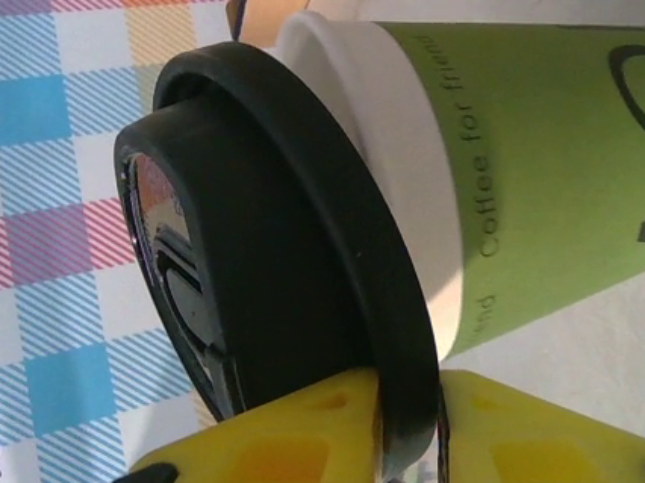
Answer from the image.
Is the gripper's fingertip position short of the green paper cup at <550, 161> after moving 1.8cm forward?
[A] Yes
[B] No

A

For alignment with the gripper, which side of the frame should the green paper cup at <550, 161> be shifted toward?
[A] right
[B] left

B

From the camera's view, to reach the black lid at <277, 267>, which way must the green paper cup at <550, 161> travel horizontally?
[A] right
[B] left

B

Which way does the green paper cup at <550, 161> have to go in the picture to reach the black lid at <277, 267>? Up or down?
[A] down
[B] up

A

